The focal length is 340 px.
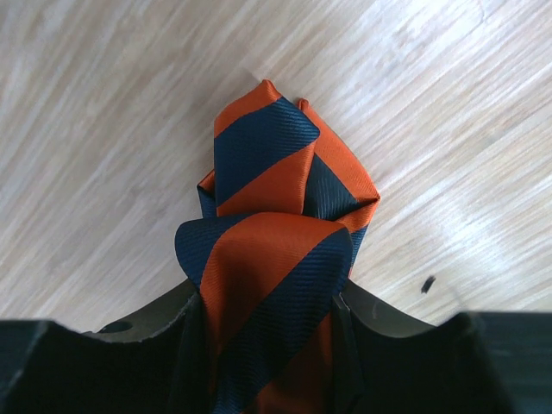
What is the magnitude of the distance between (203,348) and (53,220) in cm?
10.0

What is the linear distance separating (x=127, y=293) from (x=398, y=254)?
132 millimetres

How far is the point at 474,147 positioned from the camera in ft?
0.412

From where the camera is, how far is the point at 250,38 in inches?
4.00

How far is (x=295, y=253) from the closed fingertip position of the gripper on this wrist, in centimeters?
5.1

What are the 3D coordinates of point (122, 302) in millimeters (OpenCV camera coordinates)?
(-78, 47, 169)

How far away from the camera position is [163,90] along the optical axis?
0.359 ft

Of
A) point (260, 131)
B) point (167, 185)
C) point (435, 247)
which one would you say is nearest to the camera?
point (260, 131)

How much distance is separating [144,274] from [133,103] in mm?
82

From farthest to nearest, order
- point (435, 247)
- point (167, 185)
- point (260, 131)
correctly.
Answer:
point (435, 247), point (167, 185), point (260, 131)

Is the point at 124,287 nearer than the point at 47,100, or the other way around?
the point at 47,100

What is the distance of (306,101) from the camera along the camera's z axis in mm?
111

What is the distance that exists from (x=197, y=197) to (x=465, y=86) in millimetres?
104

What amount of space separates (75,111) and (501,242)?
0.597 feet

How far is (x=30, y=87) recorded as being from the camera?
0.352 feet

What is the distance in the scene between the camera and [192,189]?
132mm

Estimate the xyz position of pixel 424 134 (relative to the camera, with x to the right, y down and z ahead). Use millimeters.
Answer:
(53, -27, 122)

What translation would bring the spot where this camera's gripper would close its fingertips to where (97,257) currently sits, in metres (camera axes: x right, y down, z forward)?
(-0.077, 0.004, 0.001)

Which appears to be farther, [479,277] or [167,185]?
[479,277]

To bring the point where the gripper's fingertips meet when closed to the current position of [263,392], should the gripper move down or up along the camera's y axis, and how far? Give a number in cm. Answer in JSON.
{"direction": "down", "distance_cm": 3.9}

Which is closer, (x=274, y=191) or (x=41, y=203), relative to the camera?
(x=274, y=191)

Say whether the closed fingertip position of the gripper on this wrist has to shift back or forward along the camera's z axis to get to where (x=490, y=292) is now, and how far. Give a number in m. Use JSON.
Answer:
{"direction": "forward", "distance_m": 0.025}

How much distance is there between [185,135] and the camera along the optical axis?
0.119 meters

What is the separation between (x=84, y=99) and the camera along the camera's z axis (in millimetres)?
110

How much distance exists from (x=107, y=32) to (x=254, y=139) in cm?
5.3

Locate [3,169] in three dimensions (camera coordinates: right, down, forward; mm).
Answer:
(-101, -15, 124)

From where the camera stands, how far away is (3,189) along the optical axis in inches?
5.07
